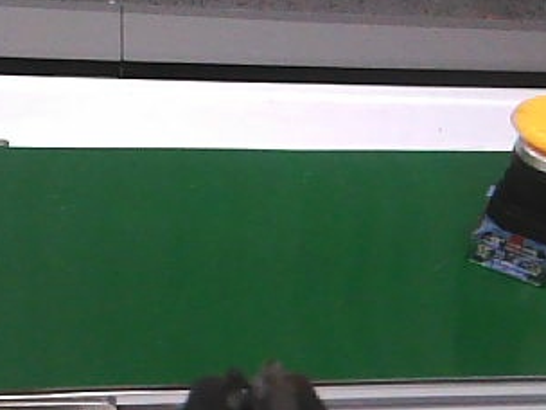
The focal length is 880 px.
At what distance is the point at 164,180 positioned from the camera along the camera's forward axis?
0.42 meters

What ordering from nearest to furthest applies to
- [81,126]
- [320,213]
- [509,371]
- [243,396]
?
[243,396] < [509,371] < [320,213] < [81,126]

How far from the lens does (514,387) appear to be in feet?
1.14

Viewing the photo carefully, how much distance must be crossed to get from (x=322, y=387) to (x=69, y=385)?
95 mm

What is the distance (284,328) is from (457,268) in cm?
8.8

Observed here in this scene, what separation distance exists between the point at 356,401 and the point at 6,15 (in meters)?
0.37

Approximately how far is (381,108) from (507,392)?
30.4 centimetres

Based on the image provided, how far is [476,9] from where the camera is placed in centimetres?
60.2

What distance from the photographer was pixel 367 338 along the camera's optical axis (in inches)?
13.93

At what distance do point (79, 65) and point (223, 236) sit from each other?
0.27 m

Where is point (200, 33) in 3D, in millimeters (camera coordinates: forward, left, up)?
(604, 50, 117)

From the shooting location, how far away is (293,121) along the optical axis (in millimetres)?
592

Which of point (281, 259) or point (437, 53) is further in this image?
point (437, 53)

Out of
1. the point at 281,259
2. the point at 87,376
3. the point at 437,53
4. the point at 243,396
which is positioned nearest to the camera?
the point at 243,396

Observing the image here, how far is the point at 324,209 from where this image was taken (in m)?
0.41

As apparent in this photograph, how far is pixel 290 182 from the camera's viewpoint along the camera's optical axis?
427 mm

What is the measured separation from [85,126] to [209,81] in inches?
4.03

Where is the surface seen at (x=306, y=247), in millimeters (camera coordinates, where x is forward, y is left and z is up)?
(392, -15, -19)

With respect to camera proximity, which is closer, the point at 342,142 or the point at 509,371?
the point at 509,371

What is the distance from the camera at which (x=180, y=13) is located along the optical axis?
58.8 cm

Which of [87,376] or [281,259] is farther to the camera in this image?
[281,259]

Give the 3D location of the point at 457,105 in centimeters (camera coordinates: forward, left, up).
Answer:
(62.9, -13.0, 7.0)

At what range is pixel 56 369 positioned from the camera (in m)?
0.32
